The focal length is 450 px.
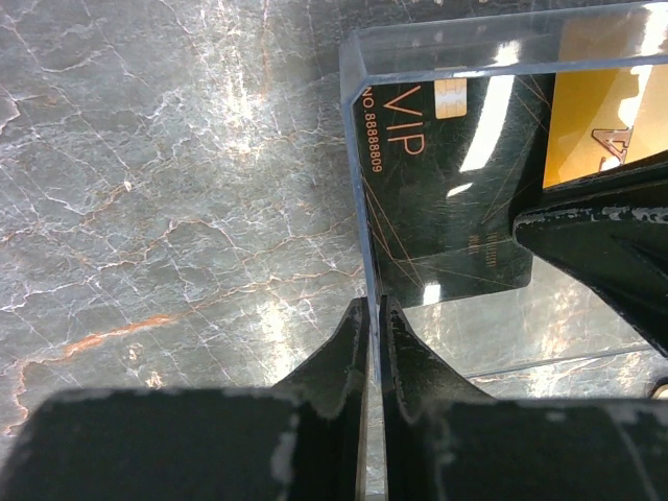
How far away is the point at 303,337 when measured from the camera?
21.5 centimetres

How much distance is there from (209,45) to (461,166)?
85 millimetres

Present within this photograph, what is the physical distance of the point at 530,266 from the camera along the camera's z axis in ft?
0.505

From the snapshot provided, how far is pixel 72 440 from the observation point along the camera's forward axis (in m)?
0.033

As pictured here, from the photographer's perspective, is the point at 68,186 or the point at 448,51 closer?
the point at 448,51

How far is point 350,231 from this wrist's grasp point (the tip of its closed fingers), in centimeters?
4.3

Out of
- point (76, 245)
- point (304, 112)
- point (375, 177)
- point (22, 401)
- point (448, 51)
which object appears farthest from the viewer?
point (22, 401)

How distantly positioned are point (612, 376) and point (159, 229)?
244 mm

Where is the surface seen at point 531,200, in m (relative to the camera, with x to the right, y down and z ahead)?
(0.063, -0.016, 0.137)

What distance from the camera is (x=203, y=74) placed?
147 millimetres

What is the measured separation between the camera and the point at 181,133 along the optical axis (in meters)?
0.158

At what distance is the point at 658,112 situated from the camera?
0.149 metres

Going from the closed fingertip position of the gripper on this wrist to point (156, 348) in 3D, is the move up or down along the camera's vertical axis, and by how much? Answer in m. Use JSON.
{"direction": "down", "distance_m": 0.026}

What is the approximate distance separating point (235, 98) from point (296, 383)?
104 mm

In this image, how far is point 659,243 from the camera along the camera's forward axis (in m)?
0.099

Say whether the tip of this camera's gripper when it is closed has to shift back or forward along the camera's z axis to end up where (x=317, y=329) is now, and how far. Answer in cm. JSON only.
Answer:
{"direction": "forward", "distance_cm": 6.3}

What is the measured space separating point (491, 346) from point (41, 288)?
20.2cm

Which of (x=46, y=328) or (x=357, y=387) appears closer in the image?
(x=357, y=387)

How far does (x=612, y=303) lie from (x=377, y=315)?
6.8 cm

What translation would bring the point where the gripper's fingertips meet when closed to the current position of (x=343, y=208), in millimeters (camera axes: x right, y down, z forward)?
(-10, -35, 27)

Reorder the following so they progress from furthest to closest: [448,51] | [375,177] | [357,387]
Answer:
[375,177]
[448,51]
[357,387]

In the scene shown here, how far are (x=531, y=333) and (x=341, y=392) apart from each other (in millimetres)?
173

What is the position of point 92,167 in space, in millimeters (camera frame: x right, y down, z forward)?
(-82, -29, 165)

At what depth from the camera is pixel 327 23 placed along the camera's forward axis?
13.8 centimetres

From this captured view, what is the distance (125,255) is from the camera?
0.610 ft

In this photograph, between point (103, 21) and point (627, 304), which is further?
point (103, 21)

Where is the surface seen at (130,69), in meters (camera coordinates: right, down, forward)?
(-0.062, -0.056, 0.146)
